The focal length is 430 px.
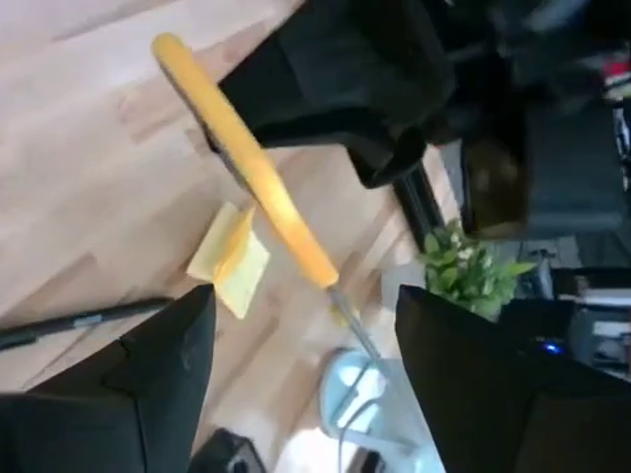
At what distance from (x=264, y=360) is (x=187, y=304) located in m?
0.341

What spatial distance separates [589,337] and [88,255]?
3.887m

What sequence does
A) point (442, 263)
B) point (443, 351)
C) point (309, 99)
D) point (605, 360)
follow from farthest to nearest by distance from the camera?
point (605, 360) > point (442, 263) > point (309, 99) > point (443, 351)

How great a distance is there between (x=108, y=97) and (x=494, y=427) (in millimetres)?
330

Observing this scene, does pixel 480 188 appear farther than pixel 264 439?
No

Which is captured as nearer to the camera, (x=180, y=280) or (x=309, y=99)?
(x=309, y=99)

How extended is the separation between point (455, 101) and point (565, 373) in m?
0.123

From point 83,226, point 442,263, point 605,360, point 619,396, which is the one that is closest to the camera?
point 619,396

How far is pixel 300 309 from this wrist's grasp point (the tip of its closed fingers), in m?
0.356

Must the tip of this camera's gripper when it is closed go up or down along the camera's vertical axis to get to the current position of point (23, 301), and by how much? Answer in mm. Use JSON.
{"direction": "down", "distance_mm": 24}

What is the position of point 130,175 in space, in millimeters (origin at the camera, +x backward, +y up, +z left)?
(-318, 47, 143)

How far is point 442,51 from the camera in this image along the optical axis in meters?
0.126

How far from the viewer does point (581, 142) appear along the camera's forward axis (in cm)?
15.7

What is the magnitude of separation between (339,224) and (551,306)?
3.440m

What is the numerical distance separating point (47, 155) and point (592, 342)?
3982mm

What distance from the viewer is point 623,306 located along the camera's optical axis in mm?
3618

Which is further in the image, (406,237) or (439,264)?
(406,237)

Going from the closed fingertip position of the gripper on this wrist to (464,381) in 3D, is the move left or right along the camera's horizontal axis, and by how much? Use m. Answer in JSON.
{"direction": "right", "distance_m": 0.027}

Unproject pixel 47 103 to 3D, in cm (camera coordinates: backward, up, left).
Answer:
(-27.3, 9.1, 18.3)

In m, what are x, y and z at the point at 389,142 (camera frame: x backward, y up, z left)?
(-0.185, 0.040, -0.031)

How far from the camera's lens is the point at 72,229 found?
280mm

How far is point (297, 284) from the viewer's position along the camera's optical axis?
460 mm

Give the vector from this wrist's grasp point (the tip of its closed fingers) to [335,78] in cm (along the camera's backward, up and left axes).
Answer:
(-3.1, 7.0, -0.7)

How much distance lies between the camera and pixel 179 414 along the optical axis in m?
0.074

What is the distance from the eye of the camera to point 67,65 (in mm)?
285

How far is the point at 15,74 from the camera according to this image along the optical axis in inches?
10.16

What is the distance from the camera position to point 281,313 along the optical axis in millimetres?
436
